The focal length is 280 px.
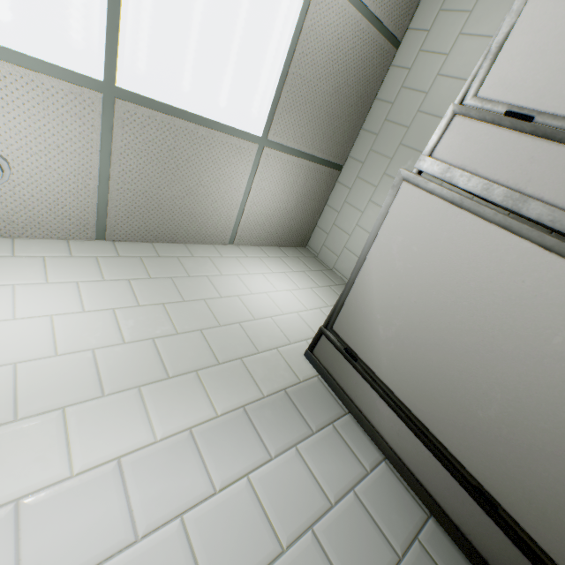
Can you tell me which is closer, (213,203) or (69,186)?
(69,186)

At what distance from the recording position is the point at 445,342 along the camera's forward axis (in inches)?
39.9

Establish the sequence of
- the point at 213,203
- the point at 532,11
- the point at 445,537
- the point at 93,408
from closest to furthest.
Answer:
the point at 532,11, the point at 93,408, the point at 445,537, the point at 213,203

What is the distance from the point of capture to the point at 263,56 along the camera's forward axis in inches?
70.0

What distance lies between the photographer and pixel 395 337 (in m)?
1.18

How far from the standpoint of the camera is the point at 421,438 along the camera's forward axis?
3.77ft

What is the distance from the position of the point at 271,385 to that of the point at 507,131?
54.2 inches

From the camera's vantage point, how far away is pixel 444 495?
1.10m

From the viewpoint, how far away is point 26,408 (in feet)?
3.19

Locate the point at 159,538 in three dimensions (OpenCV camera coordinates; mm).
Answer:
(-361, 753, 829)

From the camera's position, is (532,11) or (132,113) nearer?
(532,11)

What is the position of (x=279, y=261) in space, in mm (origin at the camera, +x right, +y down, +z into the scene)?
(-29, -195, 2656)

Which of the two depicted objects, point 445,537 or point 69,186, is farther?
point 69,186

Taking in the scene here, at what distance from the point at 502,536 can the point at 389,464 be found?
17.0 inches

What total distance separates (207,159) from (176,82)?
18.4 inches

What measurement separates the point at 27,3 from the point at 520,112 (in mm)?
1915

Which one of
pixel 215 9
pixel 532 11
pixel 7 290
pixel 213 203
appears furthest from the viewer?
pixel 213 203

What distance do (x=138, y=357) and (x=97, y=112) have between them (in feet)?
4.25

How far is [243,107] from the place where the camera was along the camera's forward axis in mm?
1896

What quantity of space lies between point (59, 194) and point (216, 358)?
51.5 inches

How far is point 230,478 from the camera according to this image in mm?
1025

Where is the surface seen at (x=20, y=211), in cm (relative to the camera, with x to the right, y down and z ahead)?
(-145, -39, 156)

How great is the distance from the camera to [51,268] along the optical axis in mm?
1535
